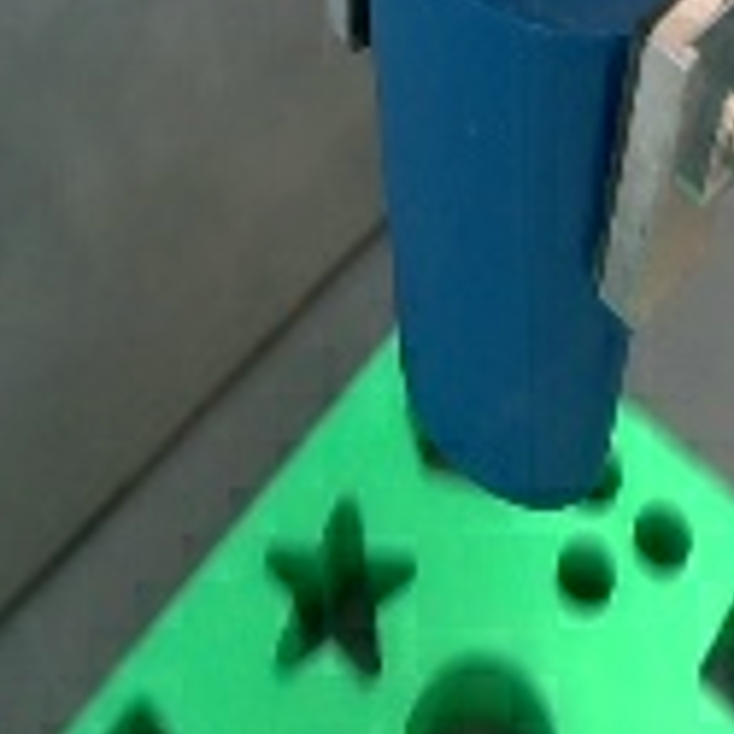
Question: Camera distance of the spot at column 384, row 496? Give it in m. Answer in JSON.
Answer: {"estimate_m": 0.357}

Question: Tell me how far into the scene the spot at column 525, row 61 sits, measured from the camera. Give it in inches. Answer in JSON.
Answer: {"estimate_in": 4.6}

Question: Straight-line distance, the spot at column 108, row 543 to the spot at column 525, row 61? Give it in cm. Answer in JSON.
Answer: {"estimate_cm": 33.8}

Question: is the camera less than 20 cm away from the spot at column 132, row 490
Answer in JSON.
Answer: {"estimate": false}

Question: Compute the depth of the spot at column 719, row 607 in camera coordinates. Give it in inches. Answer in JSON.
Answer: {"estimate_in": 12.8}

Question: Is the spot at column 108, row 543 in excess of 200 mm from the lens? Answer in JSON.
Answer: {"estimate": true}

